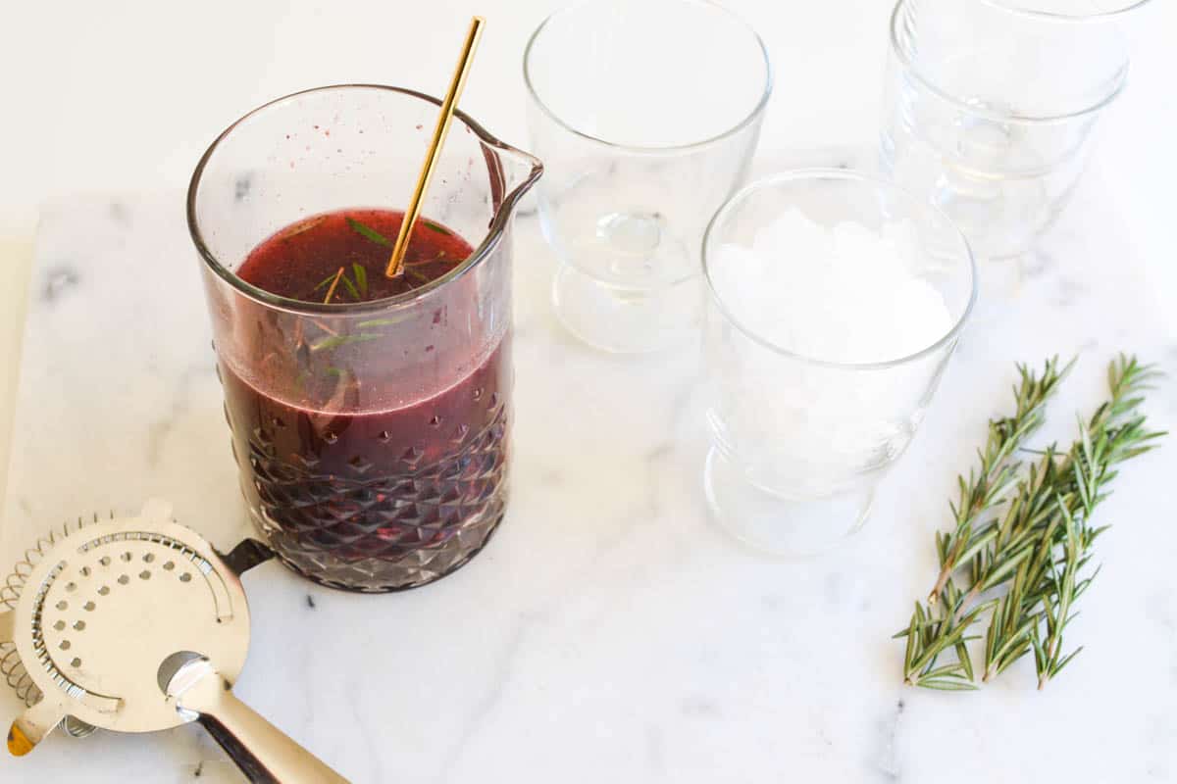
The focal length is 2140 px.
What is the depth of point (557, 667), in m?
0.67
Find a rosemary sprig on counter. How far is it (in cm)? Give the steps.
Position in the image: (1025, 536)
Edge pixels: (946, 689), (1122, 355)
Span in the image = √((1122 − 946)² + (689 − 355)²) = 378 px
Real span ≈ 12.2 cm
Distance from the camera = focal length × real span / span in the image = 2140 × 12.2 / 378 = 69.1 cm
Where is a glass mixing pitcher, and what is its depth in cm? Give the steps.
Position in the image: (364, 370)
Edge pixels: (339, 88), (388, 589)
Span in the image = √((388 − 339)² + (589 − 88)²) = 503 px
Real span ≈ 14.9 cm
Distance from the camera = focal length × real span / span in the image = 2140 × 14.9 / 503 = 63.4 cm
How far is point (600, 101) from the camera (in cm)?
76.7
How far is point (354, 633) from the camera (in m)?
0.67
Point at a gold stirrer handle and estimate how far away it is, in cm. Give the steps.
Position in the image: (435, 148)
Edge pixels: (390, 275), (481, 17)
Span in the image = √((481 − 390)² + (275 − 17)²) = 274 px
Real span ≈ 7.7 cm
Distance from the camera = focal length × real span / span in the image = 2140 × 7.7 / 274 = 60.1 cm
